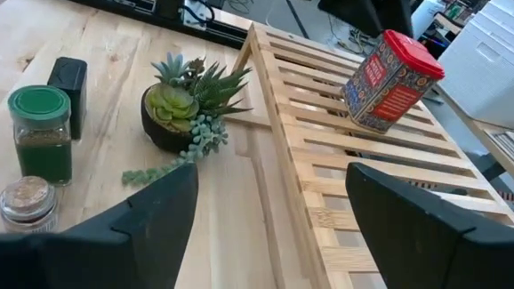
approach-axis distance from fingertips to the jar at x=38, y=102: 14.0 centimetres
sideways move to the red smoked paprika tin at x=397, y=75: right 12.1 centimetres
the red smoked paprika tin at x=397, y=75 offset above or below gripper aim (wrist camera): up 1.1 centimetres
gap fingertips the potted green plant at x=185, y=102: 26.1 centimetres
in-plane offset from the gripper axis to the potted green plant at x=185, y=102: left 8.3 centimetres, down 4.0 centimetres
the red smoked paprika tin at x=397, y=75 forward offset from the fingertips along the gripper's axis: 15.2 centimetres
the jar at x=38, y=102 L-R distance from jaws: left 18.7 centimetres
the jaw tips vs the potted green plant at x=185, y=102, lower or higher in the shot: lower
